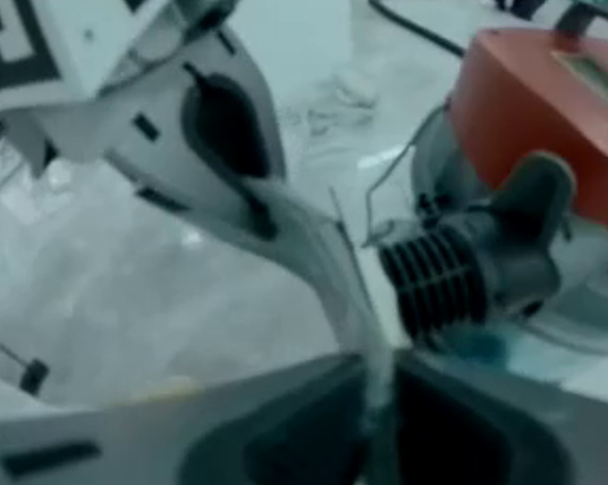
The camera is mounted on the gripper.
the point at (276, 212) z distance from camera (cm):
17.5
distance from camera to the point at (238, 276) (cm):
59.9
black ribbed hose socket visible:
YES
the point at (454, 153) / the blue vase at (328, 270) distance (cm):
Not in this picture
